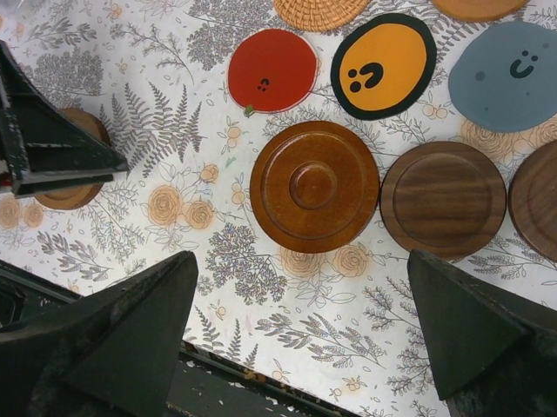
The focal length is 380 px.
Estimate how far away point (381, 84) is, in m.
0.305
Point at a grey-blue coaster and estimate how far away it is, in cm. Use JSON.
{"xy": [519, 71], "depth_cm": 27.5}
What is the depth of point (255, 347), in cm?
32.2
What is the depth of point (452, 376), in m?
0.106
